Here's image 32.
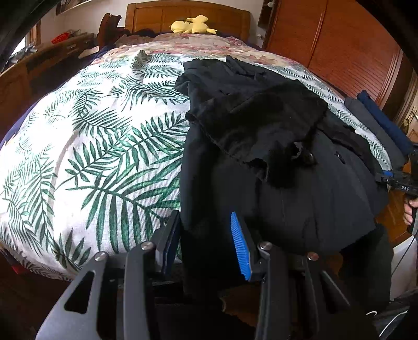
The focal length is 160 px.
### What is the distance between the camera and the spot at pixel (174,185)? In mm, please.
134

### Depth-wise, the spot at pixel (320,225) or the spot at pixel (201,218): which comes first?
spot at pixel (201,218)

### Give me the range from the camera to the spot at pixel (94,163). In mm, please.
138

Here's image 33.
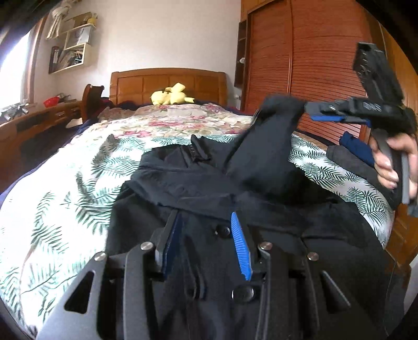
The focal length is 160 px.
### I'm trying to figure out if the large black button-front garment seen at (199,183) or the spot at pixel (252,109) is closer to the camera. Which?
large black button-front garment seen at (199,183)

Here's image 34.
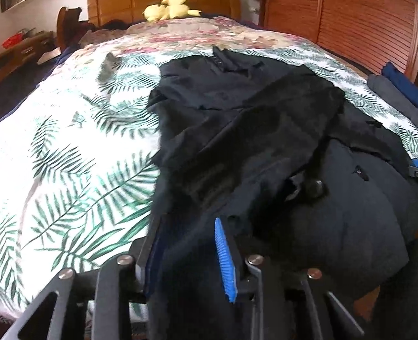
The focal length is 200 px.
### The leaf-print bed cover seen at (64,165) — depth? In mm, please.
199

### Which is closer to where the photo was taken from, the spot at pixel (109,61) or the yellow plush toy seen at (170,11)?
spot at pixel (109,61)

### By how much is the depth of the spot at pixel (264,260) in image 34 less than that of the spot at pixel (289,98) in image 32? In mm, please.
184

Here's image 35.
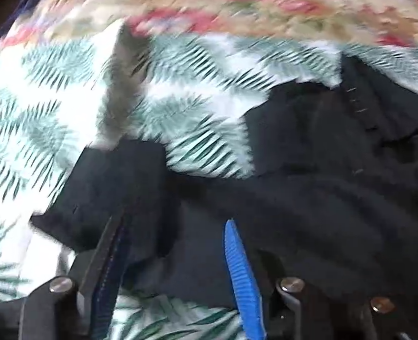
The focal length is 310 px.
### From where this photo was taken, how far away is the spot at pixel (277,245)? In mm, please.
209

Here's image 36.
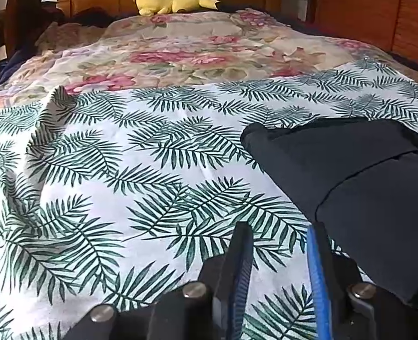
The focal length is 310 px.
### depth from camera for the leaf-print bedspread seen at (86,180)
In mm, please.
409

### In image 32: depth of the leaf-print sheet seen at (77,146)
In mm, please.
149

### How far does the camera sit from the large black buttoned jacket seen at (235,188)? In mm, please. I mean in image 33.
337

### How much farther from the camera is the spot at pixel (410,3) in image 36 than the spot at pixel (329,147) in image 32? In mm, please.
673

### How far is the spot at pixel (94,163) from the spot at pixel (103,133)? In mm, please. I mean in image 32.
56

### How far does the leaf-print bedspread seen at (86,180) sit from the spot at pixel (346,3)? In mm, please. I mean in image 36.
1484

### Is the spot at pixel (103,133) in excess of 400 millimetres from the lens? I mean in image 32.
nope

